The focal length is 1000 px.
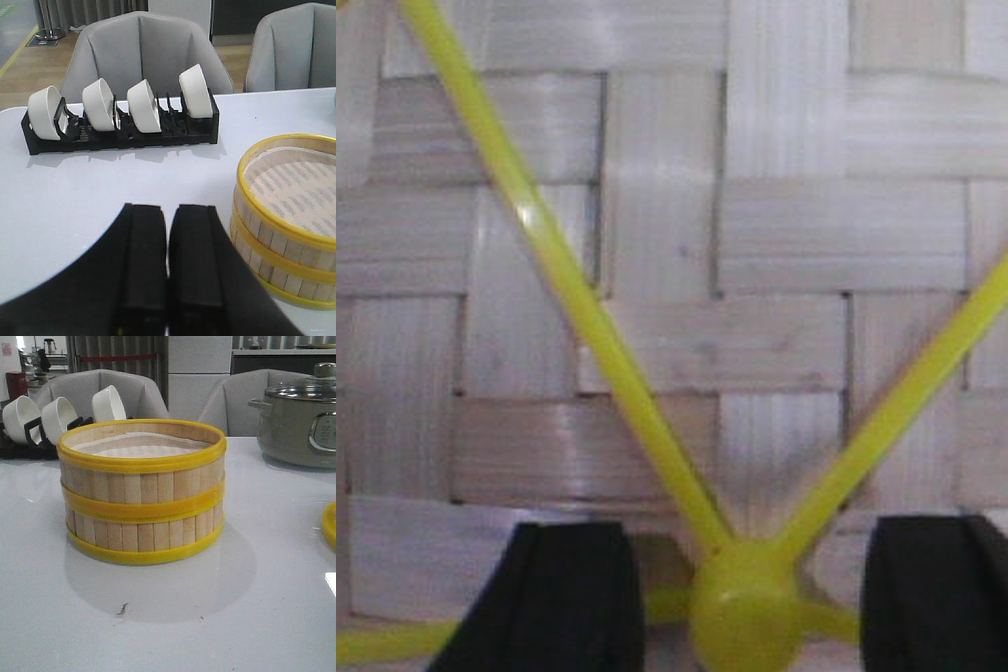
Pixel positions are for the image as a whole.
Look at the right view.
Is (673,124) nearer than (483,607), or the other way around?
(483,607)

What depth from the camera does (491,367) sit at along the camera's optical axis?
5.30 inches

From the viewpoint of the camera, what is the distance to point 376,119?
13.8cm

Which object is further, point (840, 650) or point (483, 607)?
point (840, 650)

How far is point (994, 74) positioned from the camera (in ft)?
0.438

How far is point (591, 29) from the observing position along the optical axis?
0.135m

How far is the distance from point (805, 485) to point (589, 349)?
34 mm

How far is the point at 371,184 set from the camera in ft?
0.449

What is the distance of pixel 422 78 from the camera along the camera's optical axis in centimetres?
13.7

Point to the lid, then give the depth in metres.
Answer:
(761, 267), 0.130 metres

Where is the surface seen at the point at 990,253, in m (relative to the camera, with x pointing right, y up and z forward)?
(0.042, 0.011, 0.131)

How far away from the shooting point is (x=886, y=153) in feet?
0.430

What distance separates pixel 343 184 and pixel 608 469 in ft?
0.171

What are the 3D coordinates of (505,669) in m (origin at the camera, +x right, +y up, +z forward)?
(-0.014, -0.029, 0.089)

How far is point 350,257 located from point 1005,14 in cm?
9.4

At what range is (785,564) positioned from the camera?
0.431 feet

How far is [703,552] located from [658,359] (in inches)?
1.05
